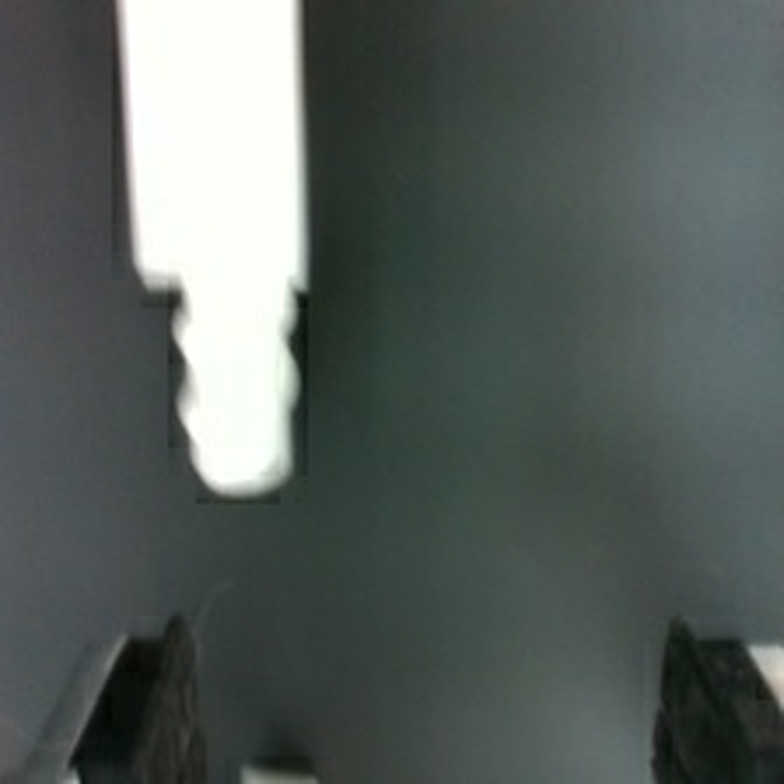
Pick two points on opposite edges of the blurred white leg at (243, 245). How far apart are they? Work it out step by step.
Actual span ~ 4.1 cm
Edges: (133, 250), (305, 243)
Span in the image = sqrt((305 - 133)**2 + (250 - 243)**2) = 172 px
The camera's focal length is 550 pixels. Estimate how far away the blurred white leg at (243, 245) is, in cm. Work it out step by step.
Distance from the camera = focal length * actual span / span in the image = 550 * 4.1 / 172 = 13.1 cm
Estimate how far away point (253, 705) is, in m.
0.157
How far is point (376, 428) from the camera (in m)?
0.150
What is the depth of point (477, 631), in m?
0.162
